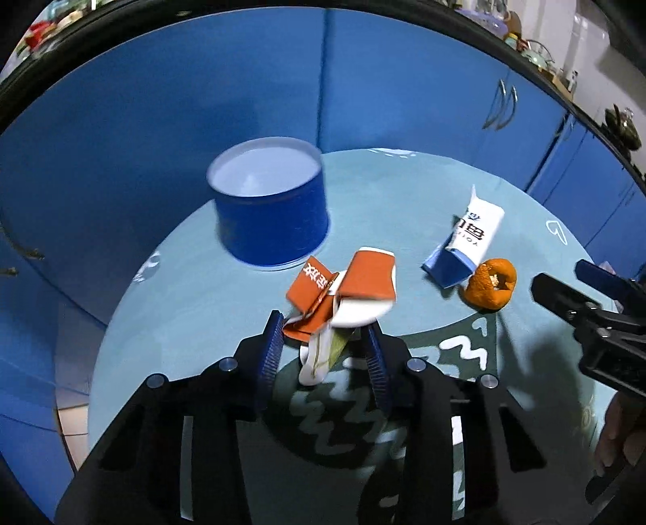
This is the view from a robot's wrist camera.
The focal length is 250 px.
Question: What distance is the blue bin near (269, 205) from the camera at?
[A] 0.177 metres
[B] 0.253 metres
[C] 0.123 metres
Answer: C

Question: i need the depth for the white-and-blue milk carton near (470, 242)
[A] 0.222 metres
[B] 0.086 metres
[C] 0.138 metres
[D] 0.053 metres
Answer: C

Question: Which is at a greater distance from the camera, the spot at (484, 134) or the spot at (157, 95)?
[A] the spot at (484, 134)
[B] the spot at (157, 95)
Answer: A

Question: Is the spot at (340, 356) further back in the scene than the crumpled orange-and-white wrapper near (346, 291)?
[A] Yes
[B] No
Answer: A

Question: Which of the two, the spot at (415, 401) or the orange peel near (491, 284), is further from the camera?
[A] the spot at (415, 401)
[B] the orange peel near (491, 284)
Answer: B

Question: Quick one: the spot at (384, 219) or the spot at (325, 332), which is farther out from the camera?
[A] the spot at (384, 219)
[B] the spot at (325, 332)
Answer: A

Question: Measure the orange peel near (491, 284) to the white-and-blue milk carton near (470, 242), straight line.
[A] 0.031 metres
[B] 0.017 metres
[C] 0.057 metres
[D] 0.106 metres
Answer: A

